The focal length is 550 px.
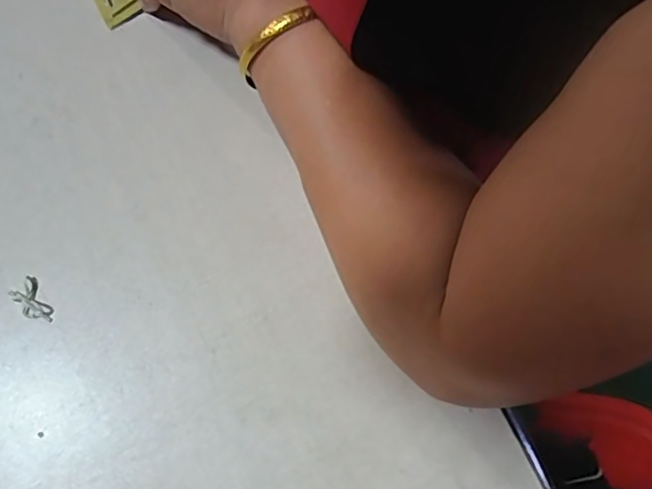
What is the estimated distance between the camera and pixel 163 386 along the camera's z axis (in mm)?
295

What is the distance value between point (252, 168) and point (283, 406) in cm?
14.1

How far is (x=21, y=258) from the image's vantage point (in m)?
0.300

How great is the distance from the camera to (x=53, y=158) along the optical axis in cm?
32.0

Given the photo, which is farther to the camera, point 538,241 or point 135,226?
point 135,226

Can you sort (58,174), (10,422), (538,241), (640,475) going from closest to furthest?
(538,241) → (10,422) → (58,174) → (640,475)

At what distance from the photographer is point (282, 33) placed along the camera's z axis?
0.965ft

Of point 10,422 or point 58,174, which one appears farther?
point 58,174

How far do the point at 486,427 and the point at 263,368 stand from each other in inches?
4.89

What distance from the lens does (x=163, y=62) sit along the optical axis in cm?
35.2

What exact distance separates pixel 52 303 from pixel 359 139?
7.53 inches

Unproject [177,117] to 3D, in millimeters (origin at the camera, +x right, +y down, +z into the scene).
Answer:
(-94, -78, 345)

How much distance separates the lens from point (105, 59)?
0.346m

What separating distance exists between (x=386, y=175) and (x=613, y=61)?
0.100 meters

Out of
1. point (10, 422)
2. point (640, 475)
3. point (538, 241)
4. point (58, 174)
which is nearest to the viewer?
point (538, 241)

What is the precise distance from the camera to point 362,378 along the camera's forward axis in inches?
12.35

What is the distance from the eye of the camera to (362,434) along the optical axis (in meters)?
0.305

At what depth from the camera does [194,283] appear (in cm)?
31.5

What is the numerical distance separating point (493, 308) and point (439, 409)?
0.355 ft

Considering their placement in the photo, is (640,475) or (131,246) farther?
(640,475)

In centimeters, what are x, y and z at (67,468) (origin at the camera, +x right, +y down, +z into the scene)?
(-14.1, 12.3, 27.3)

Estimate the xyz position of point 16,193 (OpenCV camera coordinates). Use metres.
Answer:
(-0.187, -0.032, 0.312)

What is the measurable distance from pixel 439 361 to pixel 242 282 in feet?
0.398
